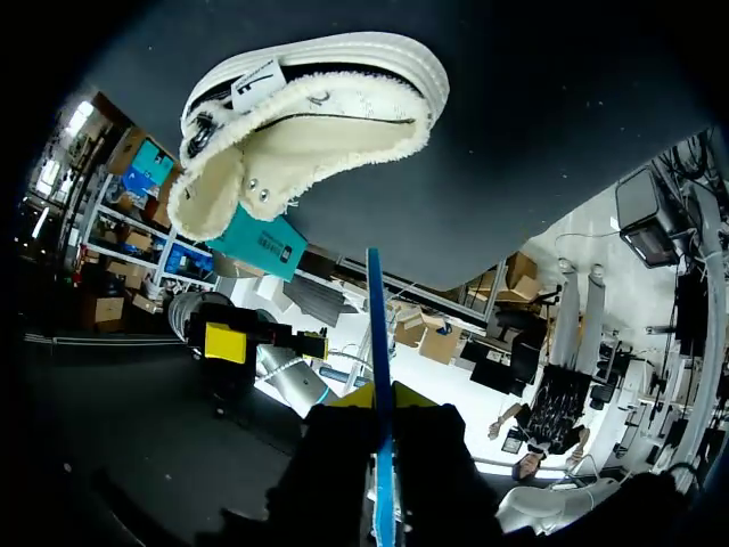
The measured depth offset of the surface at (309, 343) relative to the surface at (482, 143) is four inches.
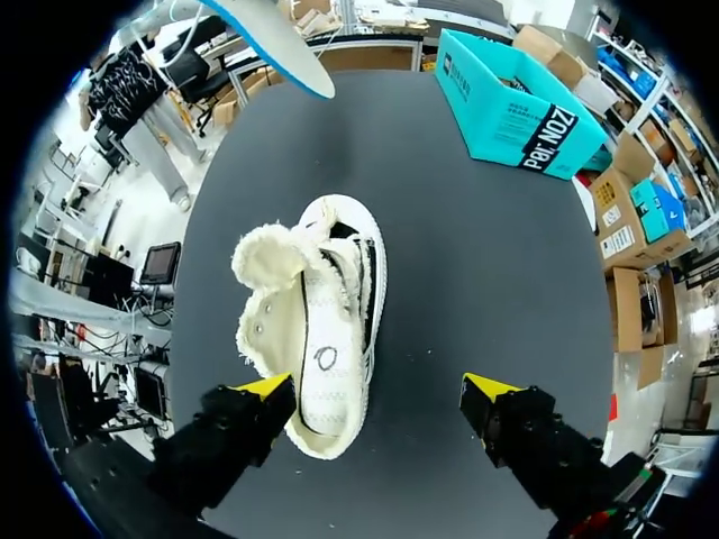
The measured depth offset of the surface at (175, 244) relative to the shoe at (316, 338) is twenty-one inches.
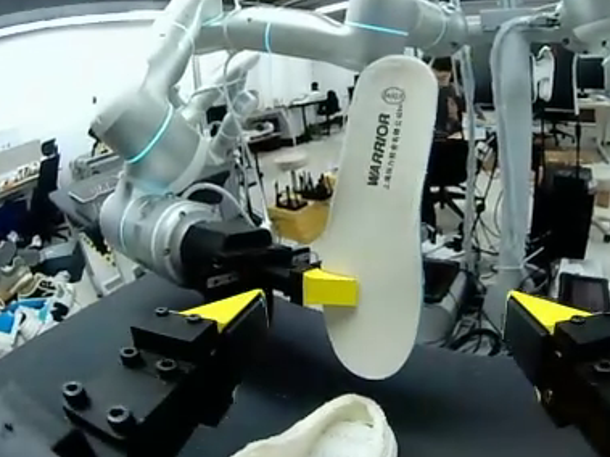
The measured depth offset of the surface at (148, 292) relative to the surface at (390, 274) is fourteen inches.
